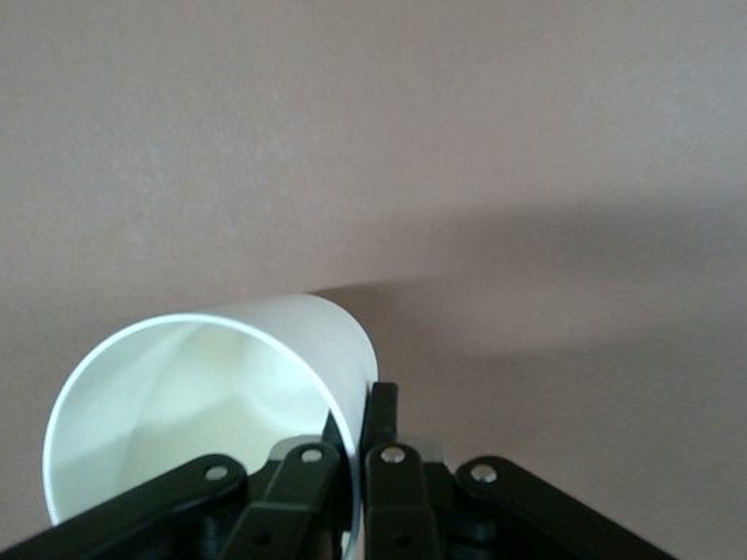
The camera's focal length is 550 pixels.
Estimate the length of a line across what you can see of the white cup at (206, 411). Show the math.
Actual size ≈ 7.4 cm
Edges: (61, 394), (360, 431)
Size in the image = sqrt((360 - 61)^2 + (431 - 394)^2) = 301 px
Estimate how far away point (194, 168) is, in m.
0.220
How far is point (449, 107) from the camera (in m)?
0.218
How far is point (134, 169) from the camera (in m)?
0.220
